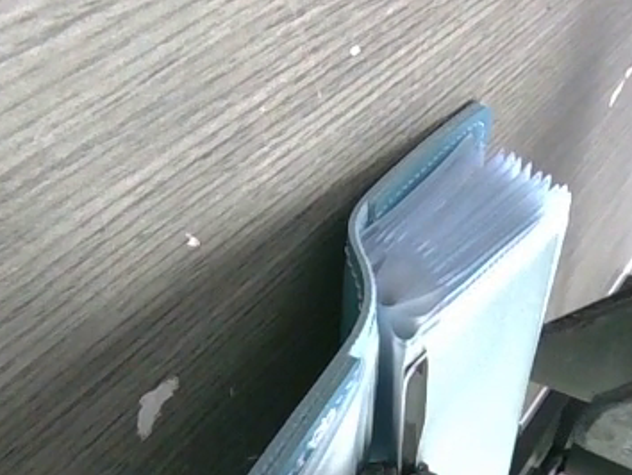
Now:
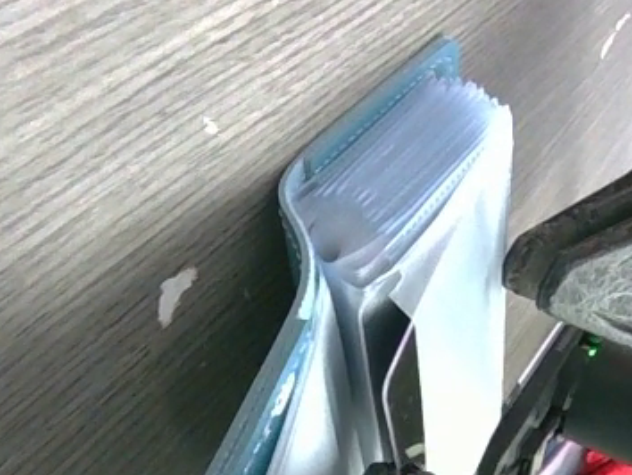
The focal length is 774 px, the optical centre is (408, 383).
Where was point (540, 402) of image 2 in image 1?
[541, 444]
